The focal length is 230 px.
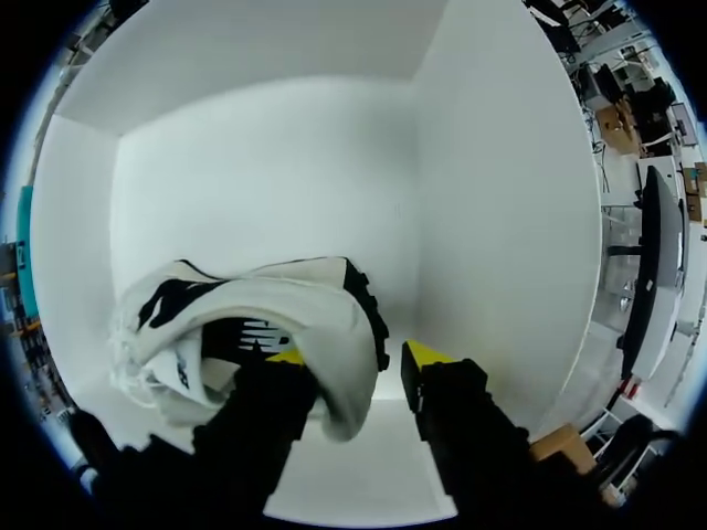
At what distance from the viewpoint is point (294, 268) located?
0.561ft

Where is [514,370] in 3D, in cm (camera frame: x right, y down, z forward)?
(6.1, 4.3, 6.8)

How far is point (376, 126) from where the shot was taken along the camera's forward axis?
16.3 centimetres

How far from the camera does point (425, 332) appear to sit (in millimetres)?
164

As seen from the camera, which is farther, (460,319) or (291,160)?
(291,160)

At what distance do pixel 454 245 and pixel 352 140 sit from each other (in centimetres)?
11.1

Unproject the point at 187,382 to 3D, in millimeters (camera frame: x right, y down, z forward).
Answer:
(-100, 71, 93)

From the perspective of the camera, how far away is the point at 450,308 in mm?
130

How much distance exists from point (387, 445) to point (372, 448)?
0.039ft

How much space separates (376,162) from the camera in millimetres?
167

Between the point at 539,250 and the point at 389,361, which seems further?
the point at 389,361

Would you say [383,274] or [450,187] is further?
[383,274]

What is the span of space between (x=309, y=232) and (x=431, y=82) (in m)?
0.147

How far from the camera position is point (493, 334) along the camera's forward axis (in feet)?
0.282

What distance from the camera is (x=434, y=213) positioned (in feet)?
0.483

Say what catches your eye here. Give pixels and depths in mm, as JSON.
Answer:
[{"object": "white shoebox", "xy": [276, 167], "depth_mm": 166}]

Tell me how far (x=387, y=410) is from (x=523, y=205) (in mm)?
200

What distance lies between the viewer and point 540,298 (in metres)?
0.060
